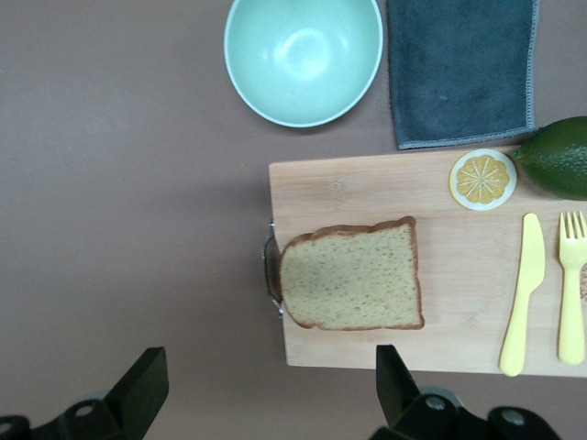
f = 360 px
If the camera were level and pointing due north, would the dark grey cloth at pixel (461, 54) be toward the east or west? Format: JSON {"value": "east"}
Using clock directions with 12 straight ahead, is the dark grey cloth at pixel (461, 54) nearer 9 o'clock or 3 o'clock for someone in front of the camera facing it? Format: JSON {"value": "9 o'clock"}
